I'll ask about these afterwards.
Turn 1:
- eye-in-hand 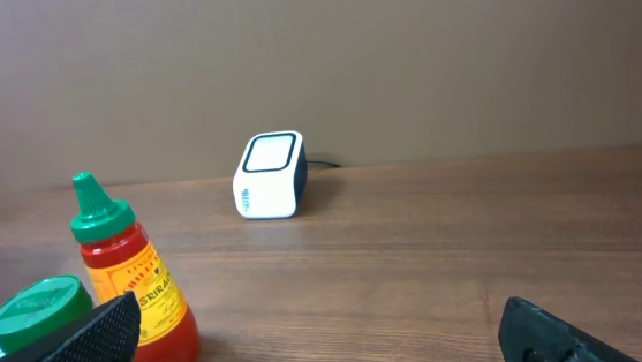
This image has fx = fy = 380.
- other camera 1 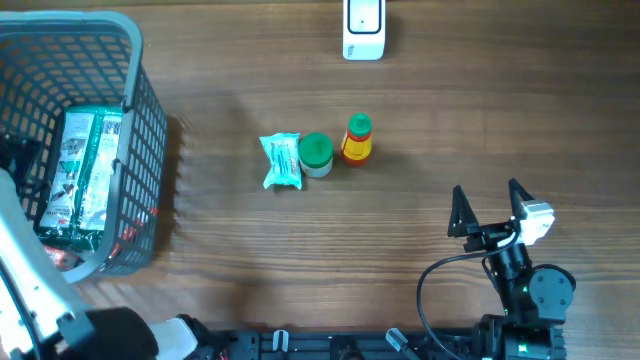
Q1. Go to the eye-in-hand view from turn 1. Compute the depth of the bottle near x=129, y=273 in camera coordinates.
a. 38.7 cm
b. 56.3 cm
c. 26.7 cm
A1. c.

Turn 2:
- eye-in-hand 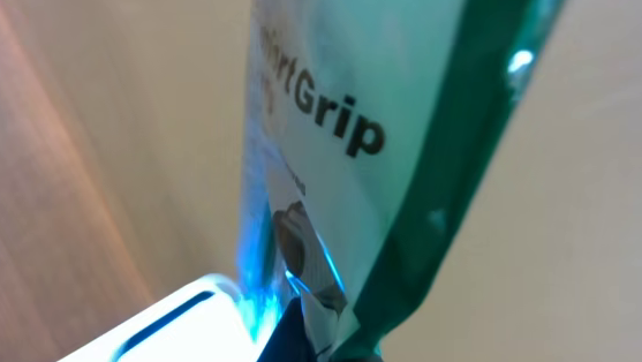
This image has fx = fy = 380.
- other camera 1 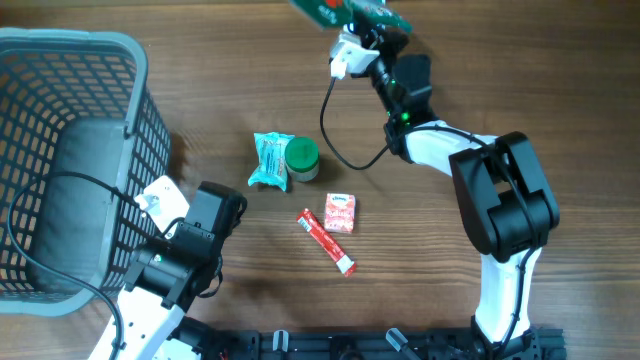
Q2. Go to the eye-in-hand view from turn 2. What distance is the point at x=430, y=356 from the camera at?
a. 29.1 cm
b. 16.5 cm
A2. a.

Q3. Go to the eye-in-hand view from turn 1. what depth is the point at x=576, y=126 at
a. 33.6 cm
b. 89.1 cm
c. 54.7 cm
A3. c.

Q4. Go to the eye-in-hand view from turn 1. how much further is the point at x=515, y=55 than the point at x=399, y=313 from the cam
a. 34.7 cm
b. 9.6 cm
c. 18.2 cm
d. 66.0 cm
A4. c.

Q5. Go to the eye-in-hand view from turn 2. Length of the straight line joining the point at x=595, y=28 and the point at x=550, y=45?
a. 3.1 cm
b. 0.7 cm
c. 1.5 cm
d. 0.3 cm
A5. a.

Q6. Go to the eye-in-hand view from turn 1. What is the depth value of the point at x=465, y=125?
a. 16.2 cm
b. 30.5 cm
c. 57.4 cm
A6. c.

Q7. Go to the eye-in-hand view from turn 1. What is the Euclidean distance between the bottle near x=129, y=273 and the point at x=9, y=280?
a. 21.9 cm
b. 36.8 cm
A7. b.

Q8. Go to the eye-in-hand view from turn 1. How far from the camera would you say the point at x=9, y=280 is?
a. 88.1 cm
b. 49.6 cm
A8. b.

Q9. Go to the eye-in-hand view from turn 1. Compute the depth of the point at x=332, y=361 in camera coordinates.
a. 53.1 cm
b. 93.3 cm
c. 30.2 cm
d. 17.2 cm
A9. c.

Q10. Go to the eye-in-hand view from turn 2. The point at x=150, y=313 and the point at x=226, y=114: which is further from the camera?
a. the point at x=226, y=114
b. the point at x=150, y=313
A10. a.

